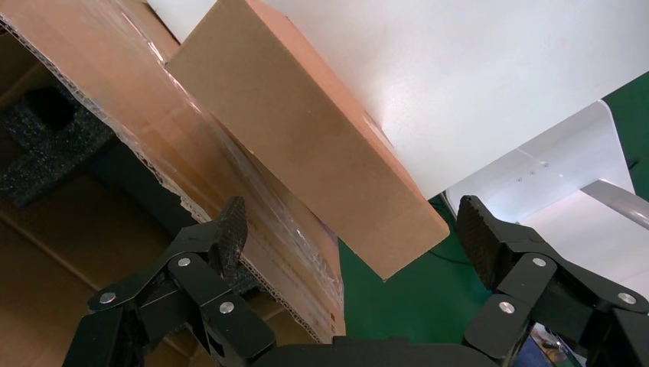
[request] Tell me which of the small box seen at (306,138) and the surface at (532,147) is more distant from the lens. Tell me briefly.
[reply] The surface at (532,147), by depth.
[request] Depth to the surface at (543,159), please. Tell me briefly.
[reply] It's about 78.7 cm away.
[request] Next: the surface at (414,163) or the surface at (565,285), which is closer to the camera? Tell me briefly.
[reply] The surface at (565,285) is nearer the lens.
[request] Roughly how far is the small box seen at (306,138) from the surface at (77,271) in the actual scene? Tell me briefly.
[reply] Roughly 42.4 cm in a straight line.
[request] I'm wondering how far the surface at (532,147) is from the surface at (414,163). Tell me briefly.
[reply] Around 50.1 cm, point to point.
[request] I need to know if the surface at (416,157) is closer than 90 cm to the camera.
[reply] Yep
